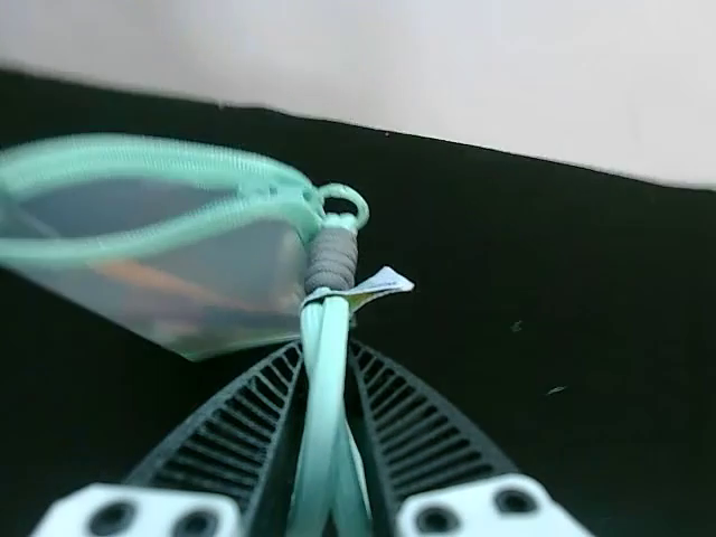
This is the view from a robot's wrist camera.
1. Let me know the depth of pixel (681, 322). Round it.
35 centimetres.
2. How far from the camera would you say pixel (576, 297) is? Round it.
38 centimetres.
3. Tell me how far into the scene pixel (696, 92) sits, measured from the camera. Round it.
41 centimetres.
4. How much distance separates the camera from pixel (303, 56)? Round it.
49 centimetres.
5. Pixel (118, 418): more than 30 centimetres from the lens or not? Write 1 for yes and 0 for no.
1
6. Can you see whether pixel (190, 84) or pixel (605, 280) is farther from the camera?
Pixel (190, 84).
